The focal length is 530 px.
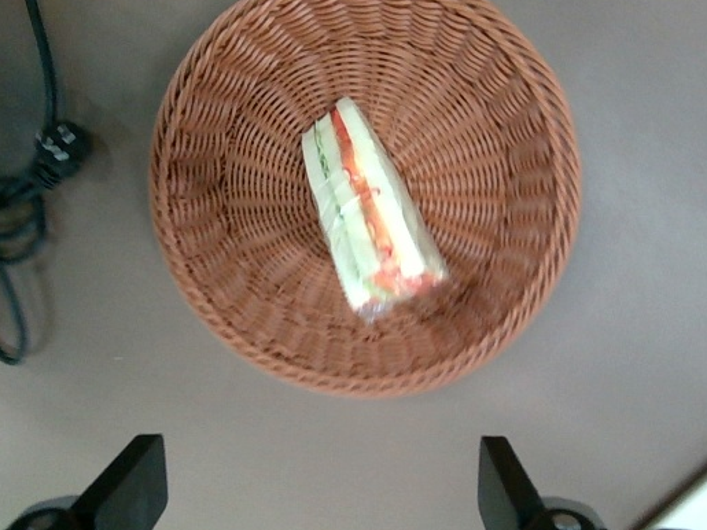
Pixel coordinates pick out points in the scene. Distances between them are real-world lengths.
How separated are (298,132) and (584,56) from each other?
212 millimetres

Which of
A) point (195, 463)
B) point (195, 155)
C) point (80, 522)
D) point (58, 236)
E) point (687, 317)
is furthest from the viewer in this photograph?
point (195, 463)

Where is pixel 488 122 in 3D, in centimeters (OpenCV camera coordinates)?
(9.6, -10.2, 38.0)

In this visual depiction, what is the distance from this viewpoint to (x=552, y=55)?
1.240 feet

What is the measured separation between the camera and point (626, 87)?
1.241 ft

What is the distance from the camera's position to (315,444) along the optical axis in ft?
1.571

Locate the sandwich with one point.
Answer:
(371, 210)

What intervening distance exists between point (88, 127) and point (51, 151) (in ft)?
0.119

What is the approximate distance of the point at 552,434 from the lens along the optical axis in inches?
17.86

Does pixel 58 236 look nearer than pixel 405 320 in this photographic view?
No

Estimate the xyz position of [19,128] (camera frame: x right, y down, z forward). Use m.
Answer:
(-0.266, -0.109, 0.430)

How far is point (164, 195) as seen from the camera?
1.231 feet

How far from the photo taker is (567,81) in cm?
38.1

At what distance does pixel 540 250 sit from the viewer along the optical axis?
1.195ft

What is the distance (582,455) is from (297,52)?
1.327 feet

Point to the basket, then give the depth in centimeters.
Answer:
[203, 168], 39.7 centimeters

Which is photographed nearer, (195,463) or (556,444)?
(556,444)

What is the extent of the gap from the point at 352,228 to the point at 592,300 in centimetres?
22.6

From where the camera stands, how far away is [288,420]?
47.5 cm
